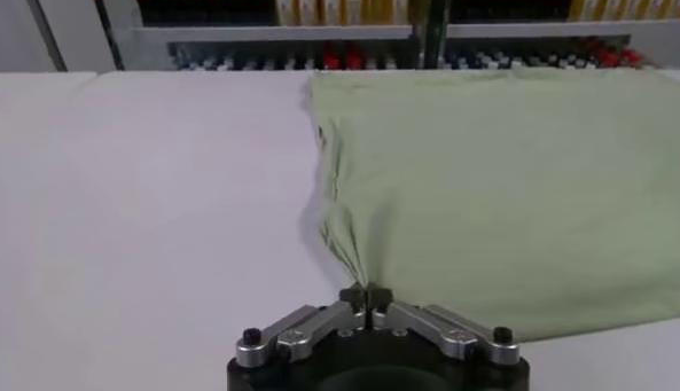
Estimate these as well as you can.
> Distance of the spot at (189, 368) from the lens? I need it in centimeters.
approximately 22.9 cm
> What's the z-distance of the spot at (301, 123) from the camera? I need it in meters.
approximately 0.458 m
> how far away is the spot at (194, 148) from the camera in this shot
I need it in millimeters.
approximately 411 mm
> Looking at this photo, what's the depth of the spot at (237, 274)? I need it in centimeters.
approximately 28.3 cm
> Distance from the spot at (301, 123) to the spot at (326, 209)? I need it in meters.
approximately 0.164 m
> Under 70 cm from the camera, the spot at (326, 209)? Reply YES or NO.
YES
